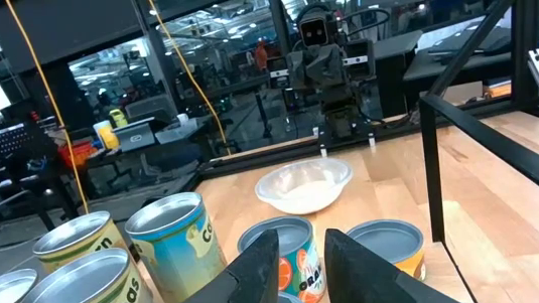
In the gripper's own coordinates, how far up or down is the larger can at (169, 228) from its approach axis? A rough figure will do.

0.07 metres down

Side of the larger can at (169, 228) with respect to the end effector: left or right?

left

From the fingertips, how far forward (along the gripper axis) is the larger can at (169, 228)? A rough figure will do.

0.14 metres

